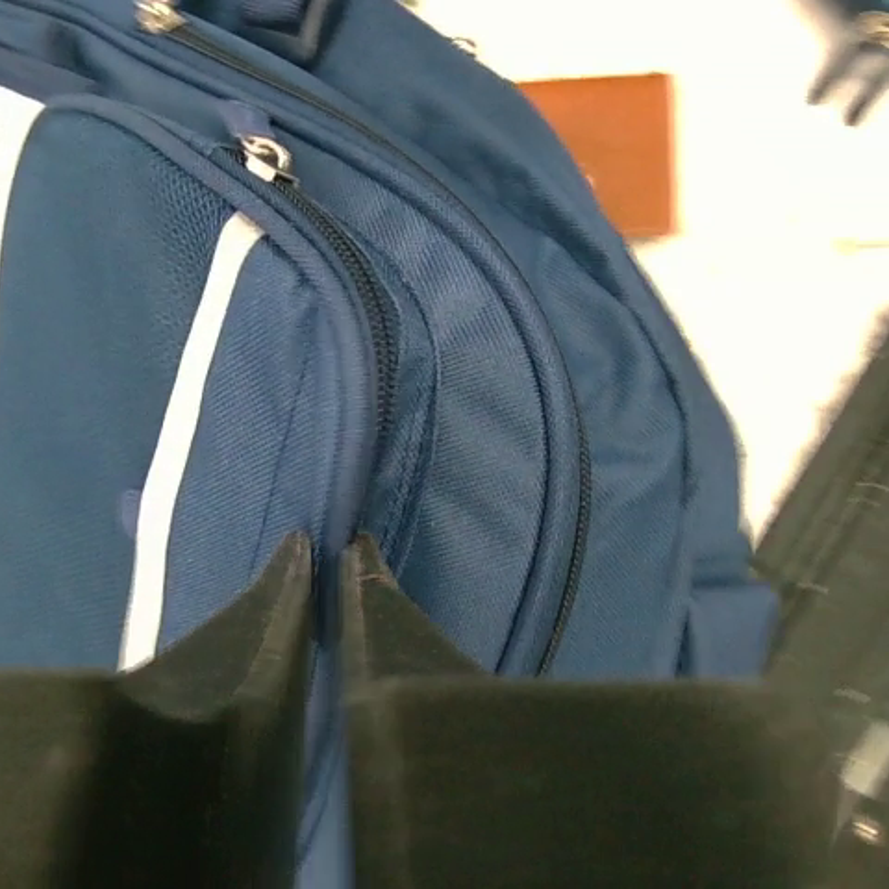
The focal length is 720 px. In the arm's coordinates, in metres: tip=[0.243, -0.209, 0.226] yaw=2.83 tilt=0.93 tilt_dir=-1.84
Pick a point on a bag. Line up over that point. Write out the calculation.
Bag: at (134, 371)
Spot straight below the gripper: (370, 517)
Error right in the image: about -0.053 m
Error up in the image: about 0.043 m
Image right, in the arm's axes = (cos(yaw), sin(yaw)) = (cos(2.83), sin(2.83)) = (-0.952, 0.307)
Image up, in the arm's axes = (-sin(yaw), cos(yaw)) = (-0.307, -0.952)
Move = error right * image right + error up * image up = -0.053 * (-0.952, 0.307) + 0.043 * (-0.307, -0.952) = (0.037, -0.057) m
New position = tip + move = (0.243, -0.209) + (0.037, -0.057) = (0.280, -0.266) m
Distance to move = sqrt(0.037^2 + (-0.057)^2) = 0.068 m
Lined up already (within 0.02 m)? 0.068 >= 0.02, so no
